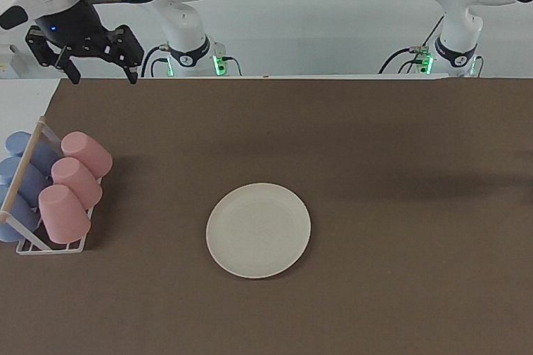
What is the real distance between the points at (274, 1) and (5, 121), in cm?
104.3
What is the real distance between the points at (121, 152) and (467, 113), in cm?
90.7
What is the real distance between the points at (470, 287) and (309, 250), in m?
0.345
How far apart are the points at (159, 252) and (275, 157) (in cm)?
34.4
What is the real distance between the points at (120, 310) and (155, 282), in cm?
8.1
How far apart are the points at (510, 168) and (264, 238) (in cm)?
62.7
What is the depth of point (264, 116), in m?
1.163
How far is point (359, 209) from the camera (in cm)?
100.2
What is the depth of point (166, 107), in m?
1.173
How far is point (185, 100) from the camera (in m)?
1.188
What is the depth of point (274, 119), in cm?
115.2
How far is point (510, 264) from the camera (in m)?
0.922
